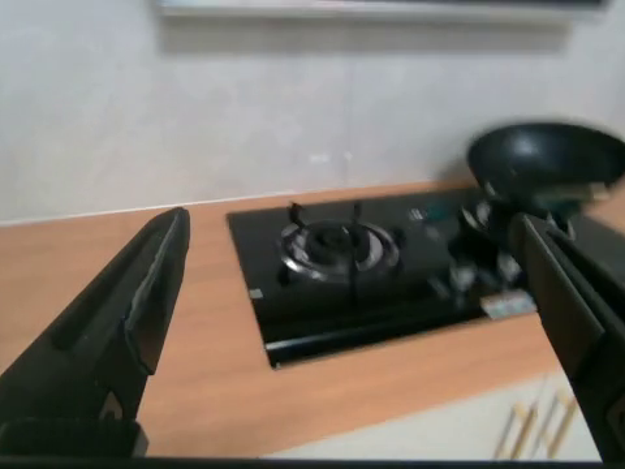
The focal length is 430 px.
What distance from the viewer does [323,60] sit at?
848 mm

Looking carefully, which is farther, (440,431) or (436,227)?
(436,227)

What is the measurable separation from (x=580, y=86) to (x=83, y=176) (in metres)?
1.154

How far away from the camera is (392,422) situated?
0.470m

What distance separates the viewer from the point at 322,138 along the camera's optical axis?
937 mm

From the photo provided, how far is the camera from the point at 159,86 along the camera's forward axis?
802mm

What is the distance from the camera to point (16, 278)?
0.666 metres

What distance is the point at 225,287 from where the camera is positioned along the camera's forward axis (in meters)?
0.646

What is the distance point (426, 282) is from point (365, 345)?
0.170 m

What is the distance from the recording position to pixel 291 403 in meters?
0.481

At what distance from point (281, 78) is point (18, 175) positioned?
0.534 meters

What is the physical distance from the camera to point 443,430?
50.4 cm

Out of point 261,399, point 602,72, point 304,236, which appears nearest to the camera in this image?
point 261,399

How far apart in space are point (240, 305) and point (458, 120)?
701mm

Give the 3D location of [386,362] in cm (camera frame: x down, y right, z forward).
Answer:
(16.1, 9.3, 53.1)

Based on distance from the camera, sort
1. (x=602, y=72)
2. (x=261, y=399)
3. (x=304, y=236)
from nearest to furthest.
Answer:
(x=261, y=399)
(x=304, y=236)
(x=602, y=72)

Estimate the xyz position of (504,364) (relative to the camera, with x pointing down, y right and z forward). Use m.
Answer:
(0.164, 0.243, 0.530)

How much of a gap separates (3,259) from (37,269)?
75 millimetres

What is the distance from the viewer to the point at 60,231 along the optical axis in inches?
30.89

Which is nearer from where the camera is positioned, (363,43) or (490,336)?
(490,336)

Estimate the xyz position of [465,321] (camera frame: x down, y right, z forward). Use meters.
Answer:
(0.122, 0.216, 0.593)

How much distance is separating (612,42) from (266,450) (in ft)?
3.695
